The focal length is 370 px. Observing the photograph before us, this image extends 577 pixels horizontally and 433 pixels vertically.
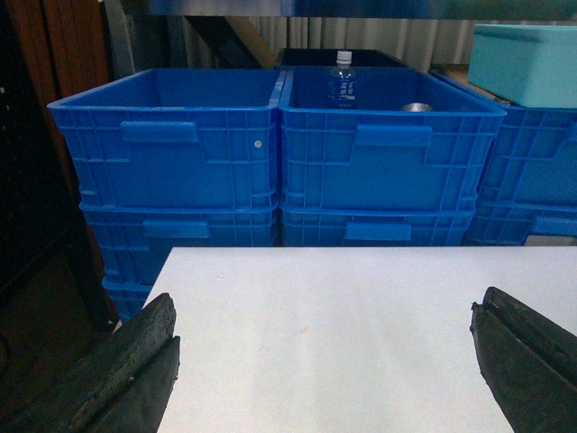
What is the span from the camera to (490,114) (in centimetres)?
49.9

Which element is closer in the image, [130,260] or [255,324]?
[255,324]

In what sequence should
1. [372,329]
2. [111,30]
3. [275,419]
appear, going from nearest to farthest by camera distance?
1. [275,419]
2. [372,329]
3. [111,30]

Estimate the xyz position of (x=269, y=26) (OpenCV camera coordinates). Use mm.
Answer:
(-142, -1010, 1841)

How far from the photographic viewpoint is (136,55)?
0.781m

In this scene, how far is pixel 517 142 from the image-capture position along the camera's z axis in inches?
21.75

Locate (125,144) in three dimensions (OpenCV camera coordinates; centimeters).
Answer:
(-24.0, -11.3, 50.9)

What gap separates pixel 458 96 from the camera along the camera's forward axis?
629 millimetres

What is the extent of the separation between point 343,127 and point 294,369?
0.318m

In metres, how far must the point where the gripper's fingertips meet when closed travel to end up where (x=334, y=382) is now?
0.301

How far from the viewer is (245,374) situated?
37.4cm

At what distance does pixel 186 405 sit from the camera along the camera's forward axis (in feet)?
1.125

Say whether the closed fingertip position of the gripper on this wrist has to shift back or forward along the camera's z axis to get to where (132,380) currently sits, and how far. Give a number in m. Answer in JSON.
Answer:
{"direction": "back", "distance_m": 0.020}

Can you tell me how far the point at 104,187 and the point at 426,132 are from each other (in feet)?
1.554

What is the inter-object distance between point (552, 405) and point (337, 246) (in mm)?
532

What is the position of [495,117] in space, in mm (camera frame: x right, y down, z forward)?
(272, -148, 499)

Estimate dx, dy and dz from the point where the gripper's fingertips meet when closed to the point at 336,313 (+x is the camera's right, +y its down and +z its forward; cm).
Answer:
(4.0, 8.7, 35.3)

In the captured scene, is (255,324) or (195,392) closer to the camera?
(195,392)

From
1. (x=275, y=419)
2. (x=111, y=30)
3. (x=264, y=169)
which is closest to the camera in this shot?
(x=275, y=419)

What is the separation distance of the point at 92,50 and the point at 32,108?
18.6 cm

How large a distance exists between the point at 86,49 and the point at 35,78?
126 mm

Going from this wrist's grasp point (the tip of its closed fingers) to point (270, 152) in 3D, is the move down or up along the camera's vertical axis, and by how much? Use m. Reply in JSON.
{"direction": "up", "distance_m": 0.129}

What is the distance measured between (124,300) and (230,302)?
0.301 metres

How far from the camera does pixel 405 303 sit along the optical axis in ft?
1.543

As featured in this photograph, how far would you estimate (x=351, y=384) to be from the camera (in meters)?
0.364

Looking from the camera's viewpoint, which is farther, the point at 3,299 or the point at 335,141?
the point at 3,299

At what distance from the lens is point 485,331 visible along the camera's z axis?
0.096 meters
